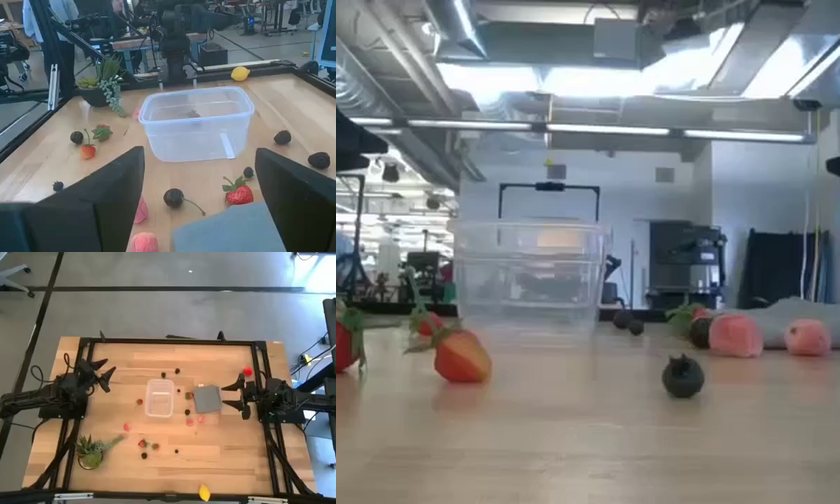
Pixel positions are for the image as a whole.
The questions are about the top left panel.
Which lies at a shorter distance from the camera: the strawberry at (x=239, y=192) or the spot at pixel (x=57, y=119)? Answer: Going with the strawberry at (x=239, y=192).
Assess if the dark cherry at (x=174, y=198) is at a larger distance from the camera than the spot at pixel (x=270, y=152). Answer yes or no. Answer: yes
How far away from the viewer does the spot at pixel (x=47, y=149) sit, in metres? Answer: I'd estimate 0.464 m.
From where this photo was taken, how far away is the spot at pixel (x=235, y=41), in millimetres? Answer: Its depth is about 3282 mm.
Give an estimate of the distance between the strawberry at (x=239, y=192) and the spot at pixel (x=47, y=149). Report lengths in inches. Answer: Straight line: 15.0 in.
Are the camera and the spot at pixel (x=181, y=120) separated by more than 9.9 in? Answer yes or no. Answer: yes
